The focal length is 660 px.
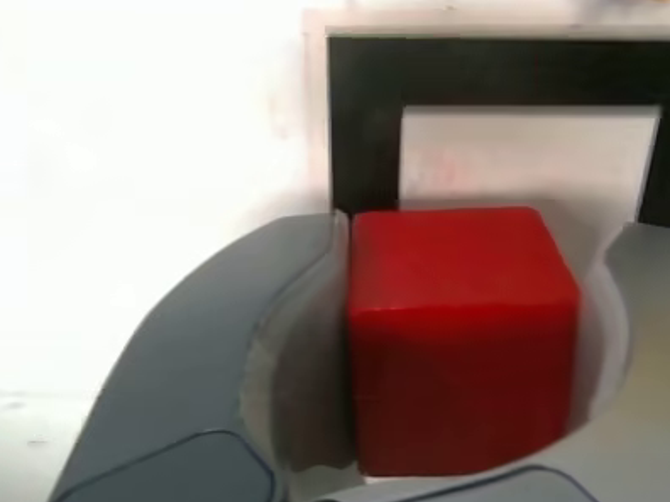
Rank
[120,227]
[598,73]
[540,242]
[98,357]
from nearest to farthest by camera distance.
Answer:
[540,242] → [598,73] → [120,227] → [98,357]

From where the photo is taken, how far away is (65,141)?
17.2 centimetres

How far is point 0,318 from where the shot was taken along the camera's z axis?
19.8cm

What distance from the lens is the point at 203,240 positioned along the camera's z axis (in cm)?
18.2

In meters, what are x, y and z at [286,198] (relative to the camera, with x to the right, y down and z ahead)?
(-0.013, -0.014, 0.175)

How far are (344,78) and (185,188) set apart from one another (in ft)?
0.167

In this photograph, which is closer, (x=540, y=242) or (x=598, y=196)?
(x=540, y=242)

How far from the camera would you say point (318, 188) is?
173 mm

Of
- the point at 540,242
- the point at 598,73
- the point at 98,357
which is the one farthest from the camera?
the point at 98,357

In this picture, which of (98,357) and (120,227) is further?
(98,357)

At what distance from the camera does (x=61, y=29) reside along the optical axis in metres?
0.159

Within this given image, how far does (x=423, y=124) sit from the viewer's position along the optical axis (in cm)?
16.3

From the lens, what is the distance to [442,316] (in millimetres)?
110

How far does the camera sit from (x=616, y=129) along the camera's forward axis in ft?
0.527

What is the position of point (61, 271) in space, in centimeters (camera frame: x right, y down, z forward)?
(-7.8, 0.6, 18.9)

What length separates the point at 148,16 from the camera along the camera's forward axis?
156mm

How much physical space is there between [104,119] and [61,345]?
0.075m

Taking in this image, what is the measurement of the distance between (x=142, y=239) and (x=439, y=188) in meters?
0.082

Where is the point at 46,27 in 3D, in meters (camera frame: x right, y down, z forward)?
(-0.068, -0.053, 0.159)

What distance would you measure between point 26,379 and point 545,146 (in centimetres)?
17.1

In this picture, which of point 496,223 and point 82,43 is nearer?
point 496,223

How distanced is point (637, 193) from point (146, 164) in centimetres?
12.6

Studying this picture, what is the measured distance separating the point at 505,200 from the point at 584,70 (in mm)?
36
